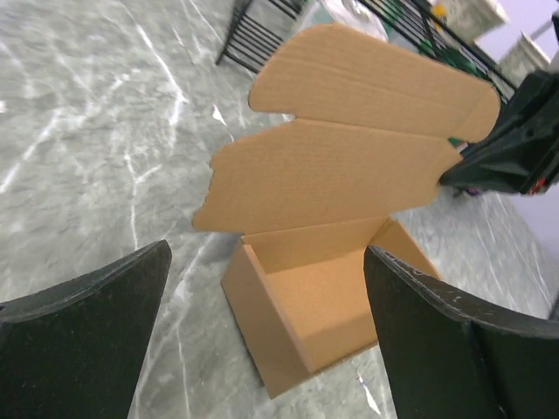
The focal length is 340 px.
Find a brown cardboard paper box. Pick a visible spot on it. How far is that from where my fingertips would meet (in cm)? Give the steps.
Where the fingertips would meet: pixel (264, 252), depth ≈ 14.9 cm
Brown cardboard paper box: pixel (311, 187), depth ≈ 22.6 cm
Forward = object depth − fingertip depth = 22.6 − 14.9 = 7.7 cm
Right of the fingertips ≈ 2.8 cm
Down from the fingertips ≈ -3.4 cm
Distance = √(forward² + right² + down²) = √(7.7² + 2.8² + (-3.4)²) = 8.9 cm
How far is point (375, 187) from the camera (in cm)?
27.2
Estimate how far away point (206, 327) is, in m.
0.24
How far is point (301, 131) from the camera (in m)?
0.18
